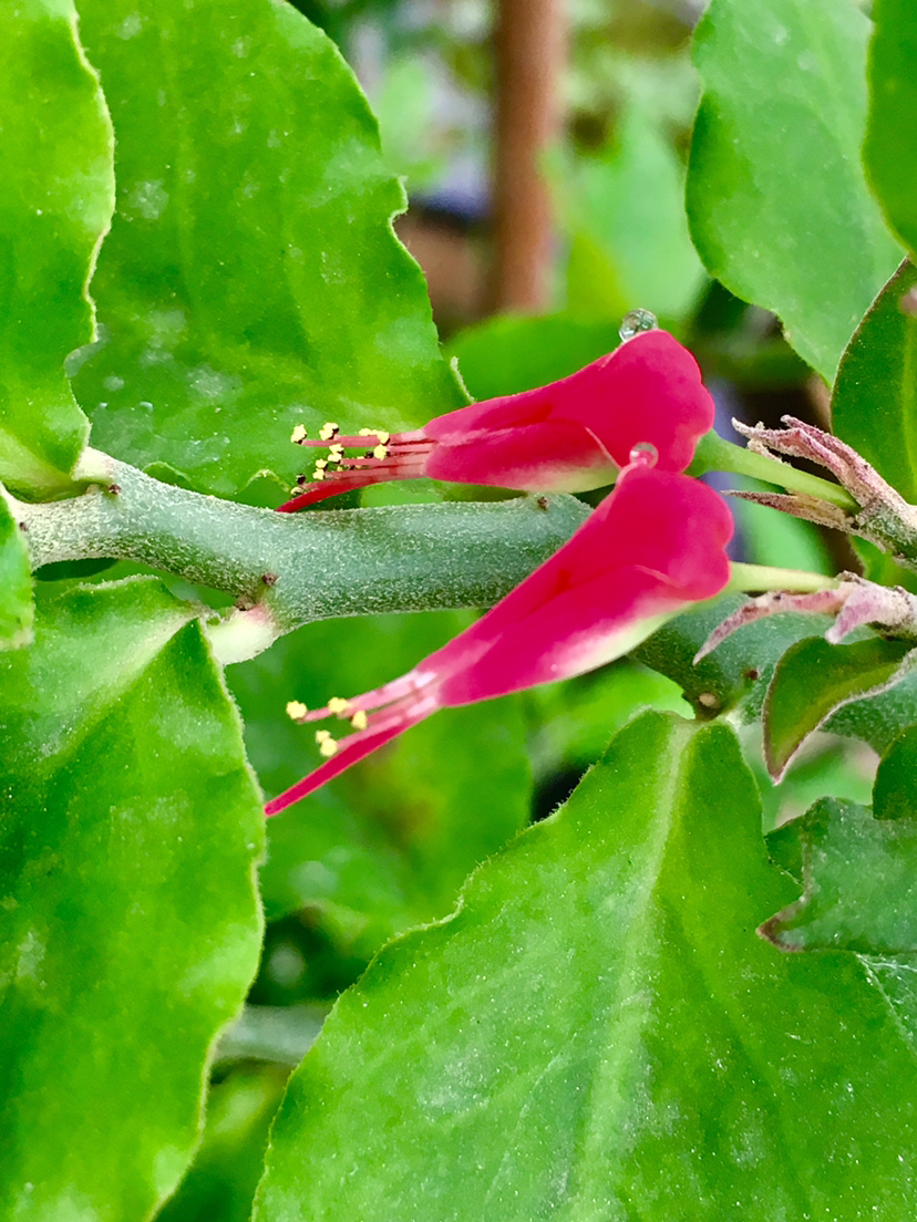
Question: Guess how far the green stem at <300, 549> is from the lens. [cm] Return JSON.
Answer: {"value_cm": 7}

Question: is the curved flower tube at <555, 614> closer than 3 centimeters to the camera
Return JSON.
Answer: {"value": false}

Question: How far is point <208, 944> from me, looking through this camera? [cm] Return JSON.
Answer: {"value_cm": 6}

